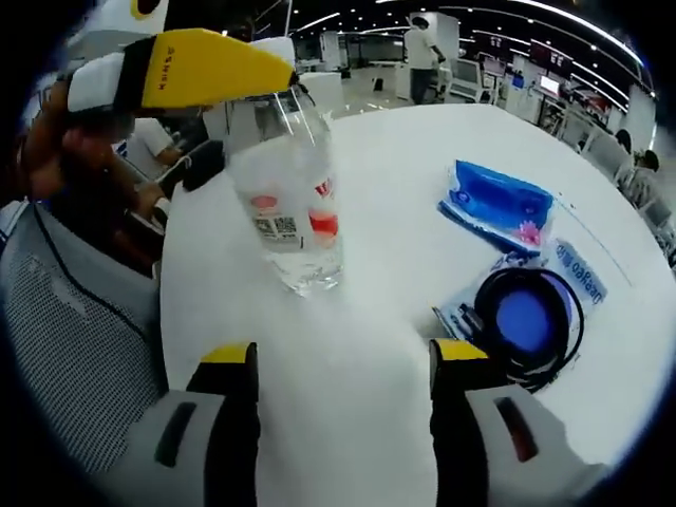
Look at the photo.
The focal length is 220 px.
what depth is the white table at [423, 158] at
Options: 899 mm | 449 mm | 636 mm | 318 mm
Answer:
318 mm
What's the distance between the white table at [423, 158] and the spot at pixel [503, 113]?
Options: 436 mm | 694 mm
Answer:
694 mm
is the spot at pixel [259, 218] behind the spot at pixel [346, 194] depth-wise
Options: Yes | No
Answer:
No
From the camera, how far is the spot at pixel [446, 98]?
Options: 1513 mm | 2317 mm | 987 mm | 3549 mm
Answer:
2317 mm
